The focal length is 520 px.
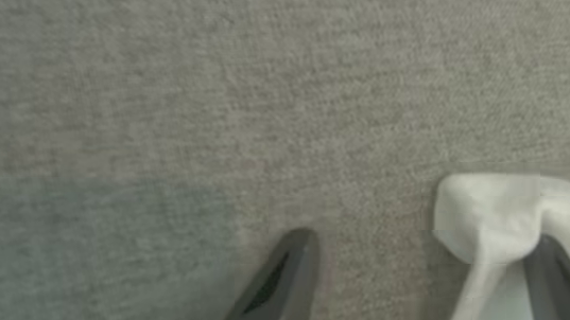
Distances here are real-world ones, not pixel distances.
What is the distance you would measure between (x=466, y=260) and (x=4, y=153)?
80 mm

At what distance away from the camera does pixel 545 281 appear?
0.08m

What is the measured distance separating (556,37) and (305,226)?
7.1 centimetres

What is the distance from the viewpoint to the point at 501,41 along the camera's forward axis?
0.11 m

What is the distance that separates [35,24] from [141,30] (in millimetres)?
16

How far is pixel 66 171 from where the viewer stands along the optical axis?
0.09m

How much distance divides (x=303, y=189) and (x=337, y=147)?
1.0 centimetres

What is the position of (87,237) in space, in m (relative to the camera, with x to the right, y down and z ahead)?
(-0.030, 0.013, 0.089)

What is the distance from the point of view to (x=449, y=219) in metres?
0.10

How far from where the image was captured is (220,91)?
96 millimetres

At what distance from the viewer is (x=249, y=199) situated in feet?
0.30

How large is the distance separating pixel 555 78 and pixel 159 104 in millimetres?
80

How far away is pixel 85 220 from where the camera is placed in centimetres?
8.9

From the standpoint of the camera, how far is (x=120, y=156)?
0.302 feet

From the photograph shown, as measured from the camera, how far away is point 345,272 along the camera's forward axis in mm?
92

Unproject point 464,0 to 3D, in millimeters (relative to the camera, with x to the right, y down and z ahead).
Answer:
(38, -34, 108)

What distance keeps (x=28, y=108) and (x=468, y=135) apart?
0.08 m

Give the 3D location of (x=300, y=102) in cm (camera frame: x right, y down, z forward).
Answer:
(0.3, -1.0, 9.8)
